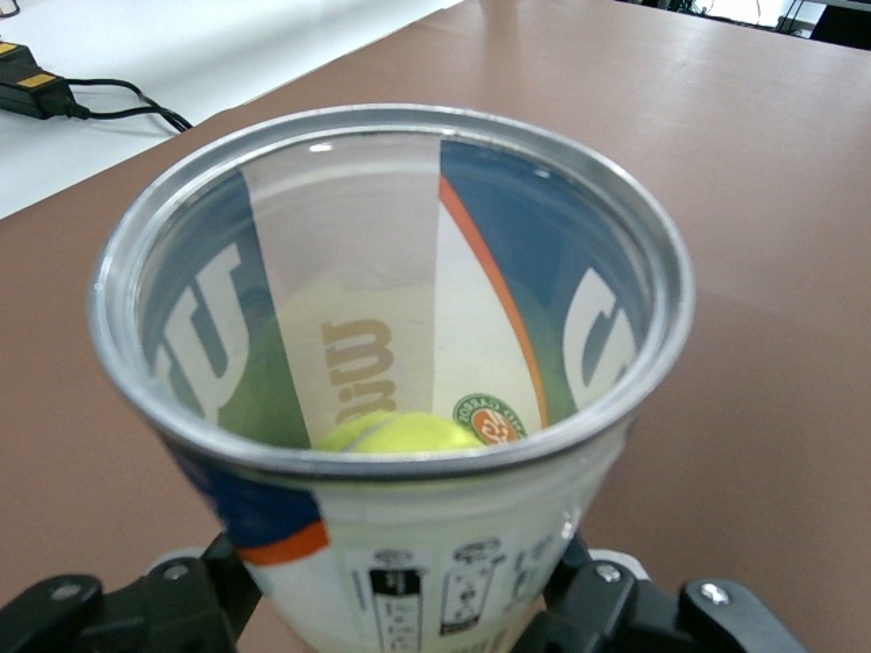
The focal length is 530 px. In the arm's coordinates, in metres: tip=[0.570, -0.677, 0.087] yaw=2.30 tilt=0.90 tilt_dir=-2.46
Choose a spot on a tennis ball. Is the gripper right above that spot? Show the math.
Tennis ball: pixel (383, 431)
Where the gripper would land: (405, 625)
Offset right in the image ≈ -0.009 m
Offset up in the image ≈ 0.028 m
Image right, in the arm's axes = (cos(yaw), sin(yaw)) = (cos(2.30), sin(2.30)) = (-0.666, 0.746)
Image up, in the arm's axes = (-sin(yaw), cos(yaw)) = (-0.746, -0.666)
Move = offset right * image right + offset up * image up = -0.009 * (-0.666, 0.746) + 0.028 * (-0.746, -0.666) = (-0.015, -0.025) m
New position = tip + move = (0.570, -0.677) + (-0.015, -0.025) = (0.555, -0.702) m
Length of the move = sqrt((-0.015)^2 + (-0.025)^2) = 0.029 m
Lined up (within 0.02 m)? 0.029 >= 0.02, so no
